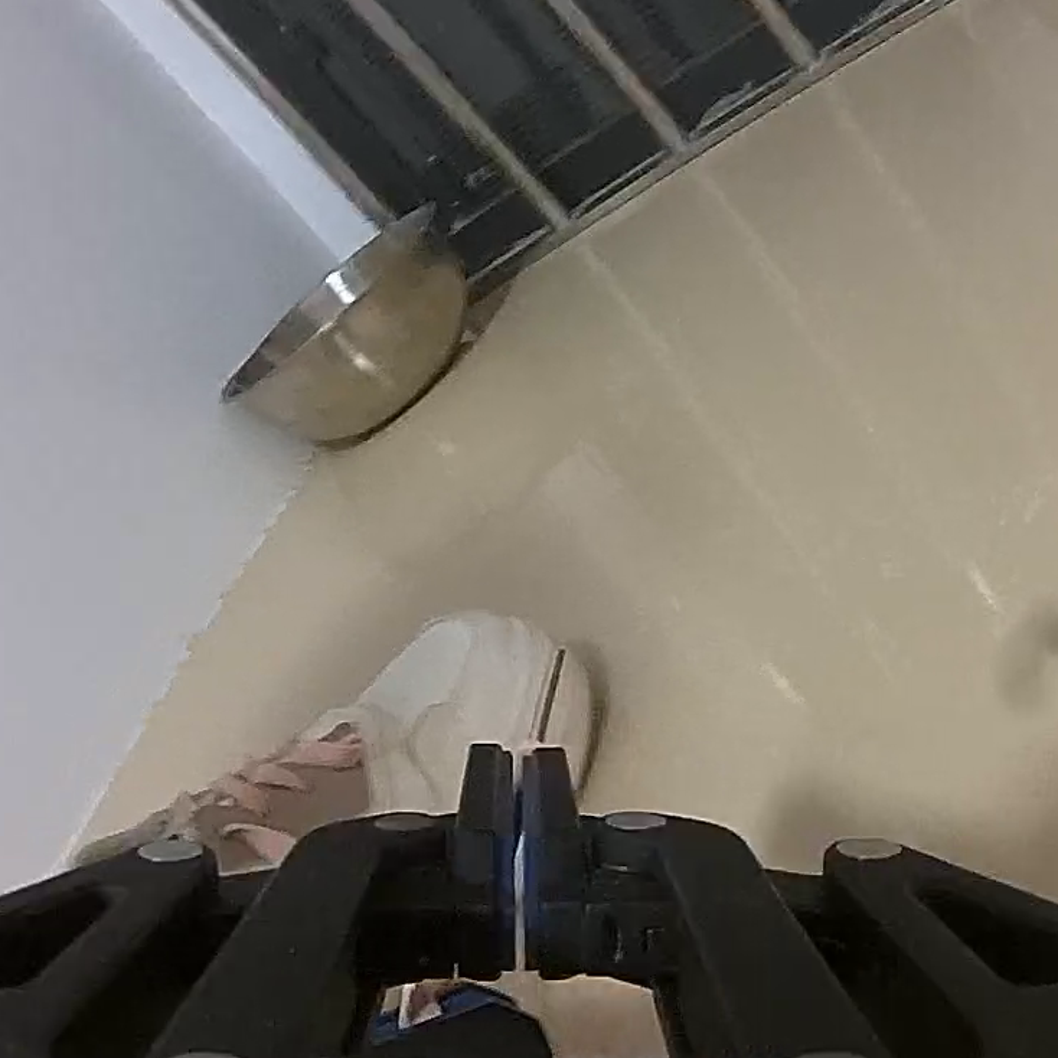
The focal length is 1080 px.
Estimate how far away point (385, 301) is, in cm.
79.9
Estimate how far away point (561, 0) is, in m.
0.78
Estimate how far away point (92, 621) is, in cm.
71.8
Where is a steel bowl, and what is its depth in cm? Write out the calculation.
Pixel: (371, 338)
Opposite edges: (281, 424), (453, 259)
Apparent size = sqrt((453 - 281)^2 + (424 - 259)^2) = 238 px
Actual size: about 19.1 cm
Distance = focal length * actual size / apparent size = 1080 * 19.1 / 238 = 86.7 cm
